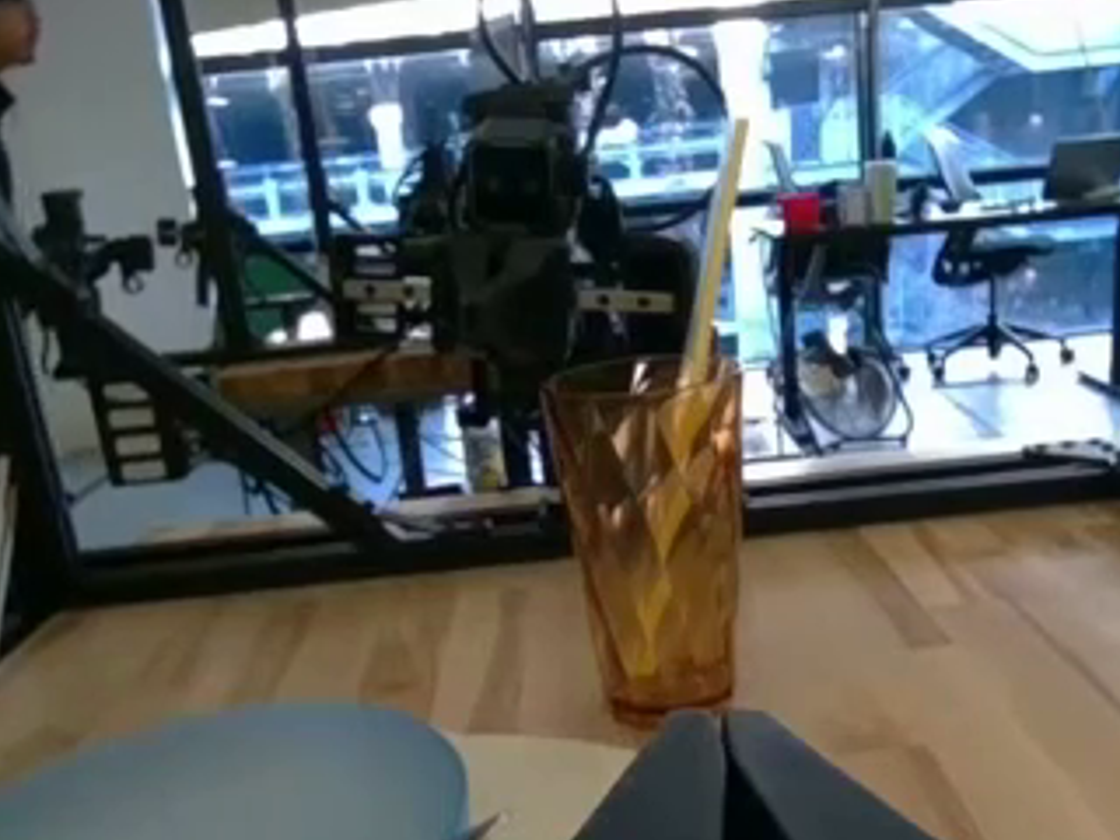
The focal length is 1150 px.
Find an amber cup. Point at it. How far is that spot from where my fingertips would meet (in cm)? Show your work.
Where the fingertips would meet: pixel (740, 774), depth ≈ 10.9 cm
Amber cup: pixel (649, 442), depth ≈ 46.9 cm
Forward = object depth - fingertip depth = 46.9 - 10.9 = 36.0 cm
Right of the fingertips ≈ -0.3 cm
Down from the fingertips ≈ -7.5 cm
Distance = sqrt(forward^2 + right^2 + down^2) = sqrt(36.0^2 + (-0.3)^2 + (-7.5)^2) = 36.8 cm
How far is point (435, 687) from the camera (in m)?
0.587
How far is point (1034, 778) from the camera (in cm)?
45.0
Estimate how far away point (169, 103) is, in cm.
362.6
